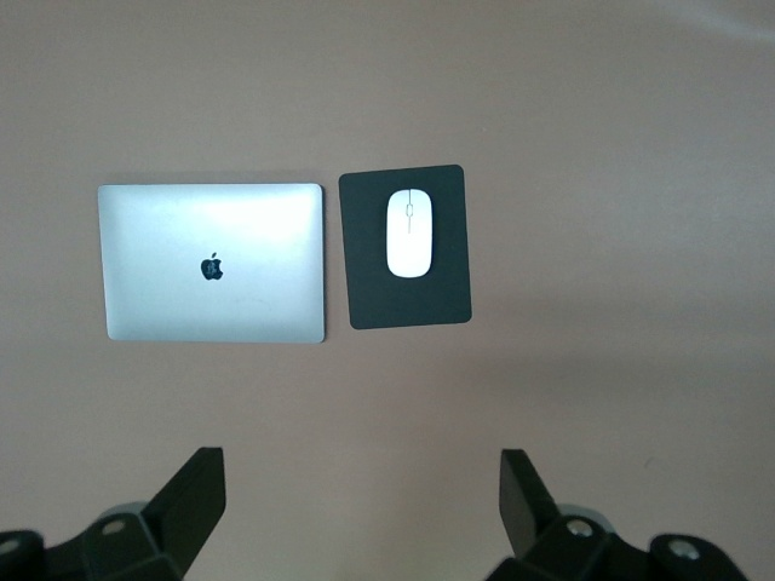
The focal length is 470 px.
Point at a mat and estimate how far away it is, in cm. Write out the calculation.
Pixel: (407, 303)
Endpoints: (400, 169), (411, 324)
Size in the image = √((411 - 400)² + (324 - 169)²) = 155 px
True size ≈ 20.5 cm
Distance = focal length × true size / size in the image = 470 × 20.5 / 155 = 62.2 cm
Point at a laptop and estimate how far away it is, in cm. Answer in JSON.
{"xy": [214, 262], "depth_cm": 63.0}
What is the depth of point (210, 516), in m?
0.139
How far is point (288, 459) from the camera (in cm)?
66.7
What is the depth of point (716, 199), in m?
0.605
